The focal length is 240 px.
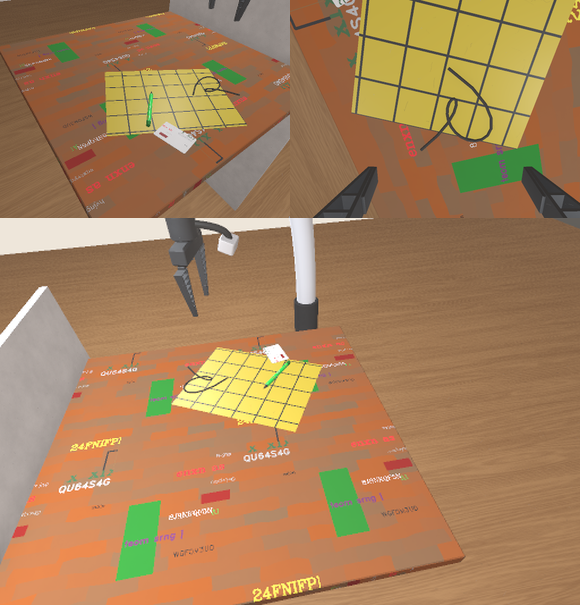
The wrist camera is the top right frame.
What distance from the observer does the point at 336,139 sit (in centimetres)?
145.1

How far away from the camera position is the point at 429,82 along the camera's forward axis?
0.351 metres

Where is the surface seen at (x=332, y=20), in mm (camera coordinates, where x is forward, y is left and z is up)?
(329, 137, 119)

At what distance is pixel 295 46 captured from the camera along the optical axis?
128.0 centimetres

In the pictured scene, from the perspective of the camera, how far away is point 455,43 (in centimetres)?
33.1

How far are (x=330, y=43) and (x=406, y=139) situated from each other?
177 millimetres

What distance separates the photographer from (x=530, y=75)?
341mm

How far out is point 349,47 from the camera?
340 mm

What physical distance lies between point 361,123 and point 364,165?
3.05 inches

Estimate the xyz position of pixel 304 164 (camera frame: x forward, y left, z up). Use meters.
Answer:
(1.520, 0.820, -0.349)

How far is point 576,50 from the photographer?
0.328 m

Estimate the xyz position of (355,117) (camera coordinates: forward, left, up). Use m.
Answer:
(0.375, 0.124, -0.014)

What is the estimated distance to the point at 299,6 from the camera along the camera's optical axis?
0.326 meters

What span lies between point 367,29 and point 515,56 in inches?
8.08

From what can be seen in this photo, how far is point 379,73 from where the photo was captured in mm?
350

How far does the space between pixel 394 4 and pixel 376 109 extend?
15.0 cm

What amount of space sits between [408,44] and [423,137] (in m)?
0.143
